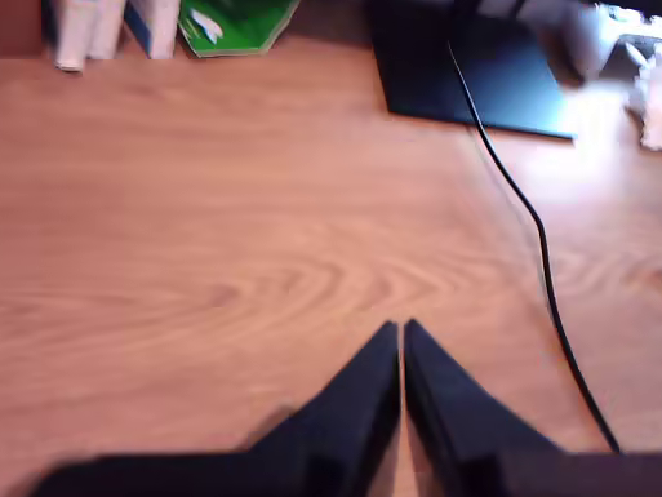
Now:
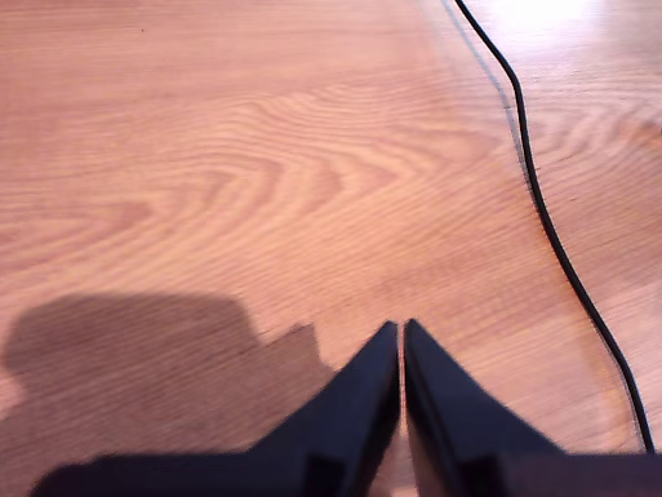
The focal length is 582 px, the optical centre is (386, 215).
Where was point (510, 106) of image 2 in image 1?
[535, 244]
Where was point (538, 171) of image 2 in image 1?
[558, 299]
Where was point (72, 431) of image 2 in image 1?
hidden
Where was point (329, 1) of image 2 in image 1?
[392, 151]
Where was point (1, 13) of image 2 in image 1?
[148, 139]
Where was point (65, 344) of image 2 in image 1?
[161, 389]
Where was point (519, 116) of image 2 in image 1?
[542, 253]
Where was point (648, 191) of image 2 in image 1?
[659, 329]
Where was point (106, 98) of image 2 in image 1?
[216, 206]
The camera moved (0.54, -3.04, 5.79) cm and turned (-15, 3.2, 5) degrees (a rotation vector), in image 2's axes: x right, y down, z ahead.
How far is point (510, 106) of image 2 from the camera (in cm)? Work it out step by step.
Match in image 1: (535, 244)
Lens distortion: small
Without the rotation = (535, 244) rotated by (15, -3.2, -5) degrees = (499, 78)
Parallax in y = 78 − 106 = -28 px
Pixels from centre = 78 − 215 = -137 px
Depth = (focal length × move down − pixels from centre × move ahead) ÷ parallax = (582 × (-3.04) − (-137) × 5.79) ÷ (-28) = (-1769.28 − (-793.23)) ÷ (-28) = -976.05 ÷ (-28) = 34.9 cm
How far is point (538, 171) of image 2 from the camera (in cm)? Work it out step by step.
Match in image 1: (558, 299)
Lens distortion: small
Without the rotation = (558, 299) rotated by (15, -3.2, -5) degrees = (523, 132)
Parallax in y = 132 − 171 = -39 px
Pixels from centre = 132 − 215 = -83 px
Depth = (focal length × move down − pixels from centre × move ahead) ÷ parallax = (582 × (-3.04) − (-83) × 5.79) ÷ (-39) = (-1769.28 − (-480.57)) ÷ (-39) = -1288.71 ÷ (-39) = 33.0 cm
